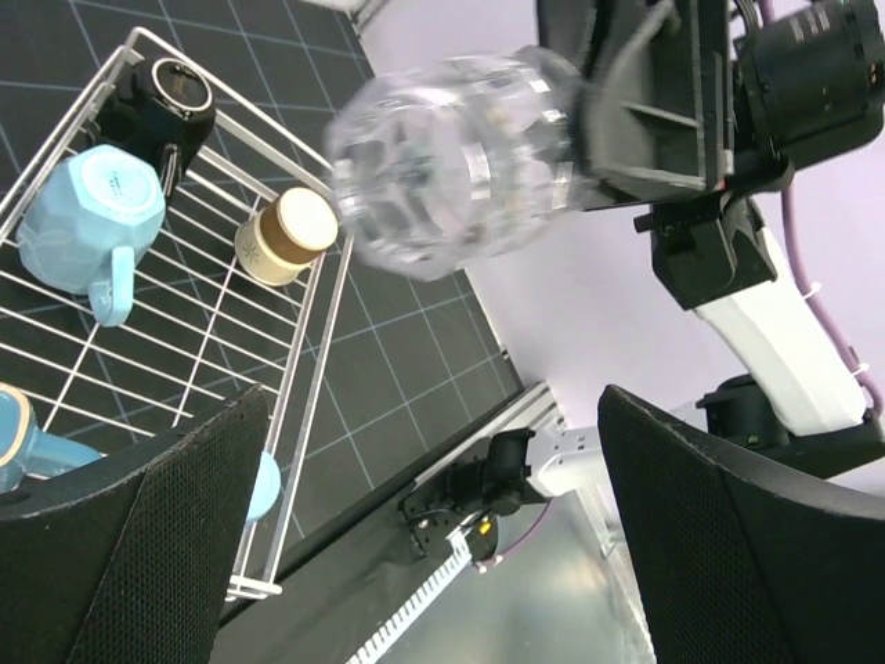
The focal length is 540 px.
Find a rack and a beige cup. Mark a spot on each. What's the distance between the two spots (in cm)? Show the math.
Rack: pixel (208, 332), depth: about 54.1 cm
Beige cup: pixel (281, 241), depth: about 51.3 cm
Offset across the image: about 11.9 cm
Depth offset = 54.1 - 51.3 = 2.8 cm
Straight-line distance = sqrt(offset across the image^2 + depth offset^2) = sqrt(11.9^2 + 2.8^2) = 12.2 cm
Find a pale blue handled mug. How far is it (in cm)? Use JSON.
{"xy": [93, 220], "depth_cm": 36.2}
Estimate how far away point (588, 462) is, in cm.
56.1
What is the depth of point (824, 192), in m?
0.653
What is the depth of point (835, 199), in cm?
64.8
